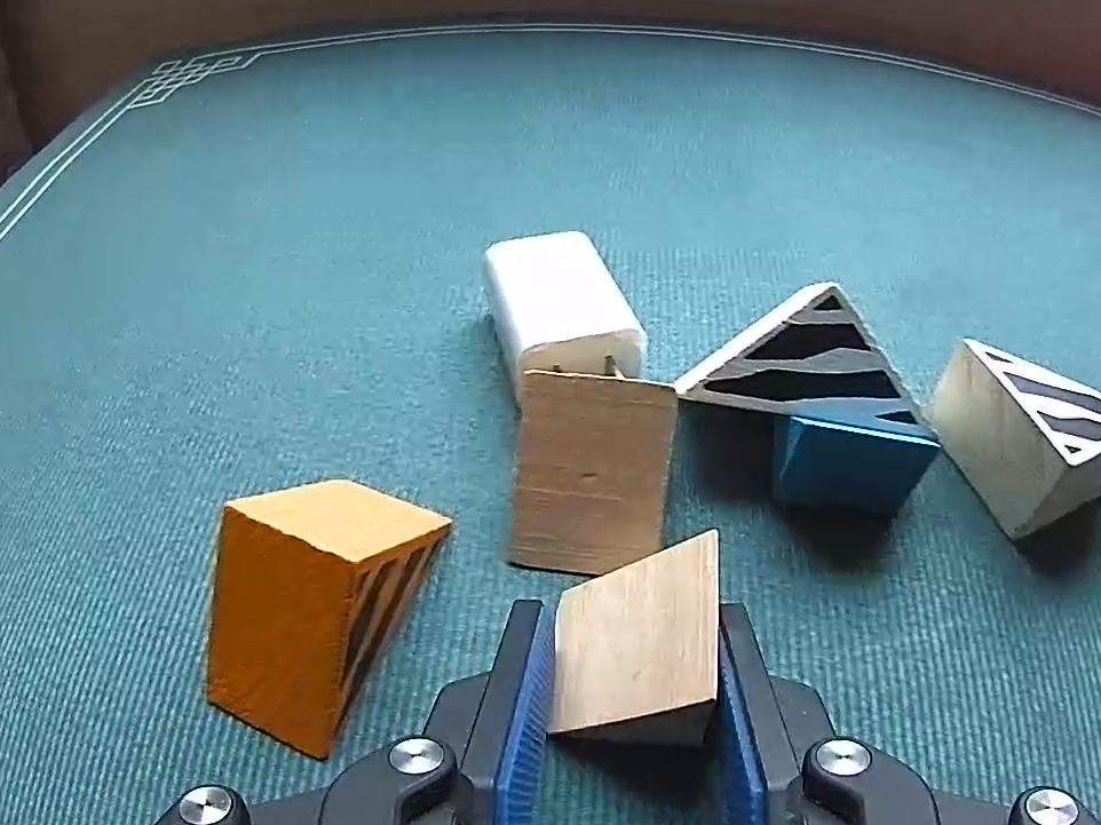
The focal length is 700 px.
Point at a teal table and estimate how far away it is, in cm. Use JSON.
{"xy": [279, 236], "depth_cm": 21.0}
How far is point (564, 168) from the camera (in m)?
0.242
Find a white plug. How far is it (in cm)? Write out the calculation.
Pixel: (560, 299)
Edge pixels: (495, 326), (625, 297)
Size in pixels = √((625 - 495)² + (326 - 297)²) = 133 px
True size ≈ 3.1 cm
Depth = focal length × true size / size in pixels = 700 × 3.1 / 133 = 16.3 cm
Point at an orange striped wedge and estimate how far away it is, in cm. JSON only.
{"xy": [314, 602], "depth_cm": 10.6}
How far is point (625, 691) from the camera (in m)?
0.109
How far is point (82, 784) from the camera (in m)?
0.096
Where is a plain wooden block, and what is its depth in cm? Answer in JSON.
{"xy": [594, 465], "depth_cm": 13.5}
